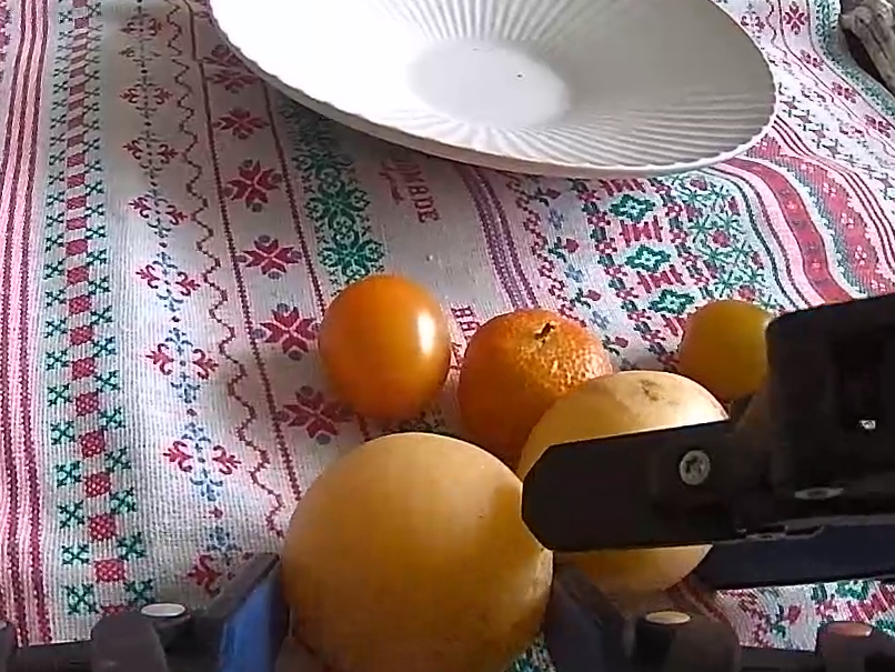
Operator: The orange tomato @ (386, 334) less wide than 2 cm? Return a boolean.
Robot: False
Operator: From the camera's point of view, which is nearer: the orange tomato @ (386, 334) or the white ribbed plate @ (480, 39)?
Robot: The orange tomato
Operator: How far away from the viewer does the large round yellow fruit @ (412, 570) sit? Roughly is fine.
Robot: 13 cm
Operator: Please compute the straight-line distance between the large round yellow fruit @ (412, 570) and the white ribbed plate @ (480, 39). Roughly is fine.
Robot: 27 cm
